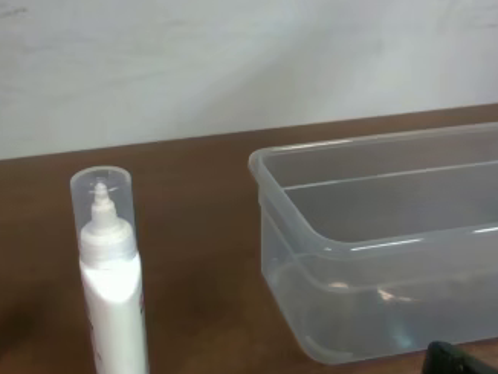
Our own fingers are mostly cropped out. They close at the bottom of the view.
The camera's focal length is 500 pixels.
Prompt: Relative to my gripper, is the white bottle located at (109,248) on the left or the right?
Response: left

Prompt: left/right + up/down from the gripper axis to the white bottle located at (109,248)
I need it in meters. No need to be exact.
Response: left by 0.03 meters, down by 0.06 meters

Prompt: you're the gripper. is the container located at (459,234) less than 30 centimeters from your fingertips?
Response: yes

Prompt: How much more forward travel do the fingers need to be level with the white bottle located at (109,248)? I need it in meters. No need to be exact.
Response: 0.13 meters

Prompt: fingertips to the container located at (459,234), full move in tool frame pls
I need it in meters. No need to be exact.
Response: right by 0.15 meters, down by 0.06 meters, forward by 0.16 meters

